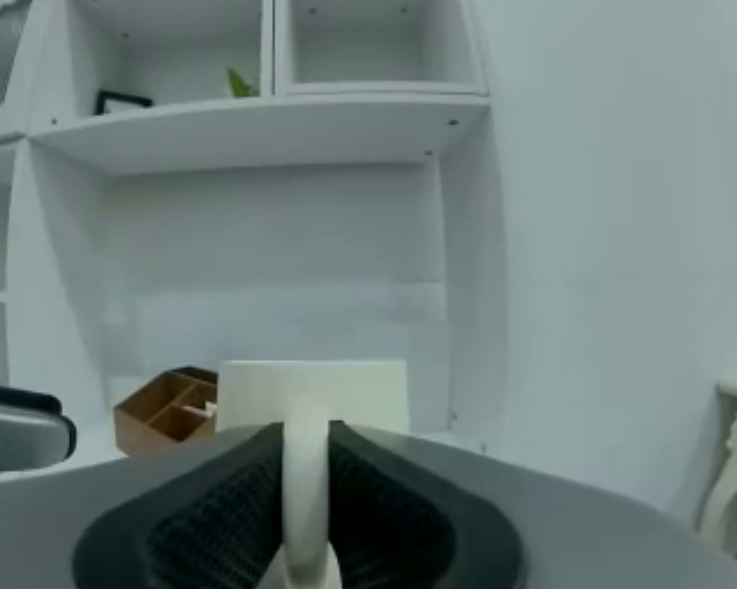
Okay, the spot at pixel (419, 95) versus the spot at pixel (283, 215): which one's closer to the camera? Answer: the spot at pixel (419, 95)
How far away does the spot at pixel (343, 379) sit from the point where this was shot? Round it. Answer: ~13cm
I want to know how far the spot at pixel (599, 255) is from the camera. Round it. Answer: ~32cm
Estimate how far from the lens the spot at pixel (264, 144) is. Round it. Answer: ~52cm
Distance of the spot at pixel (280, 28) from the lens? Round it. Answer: ~39cm
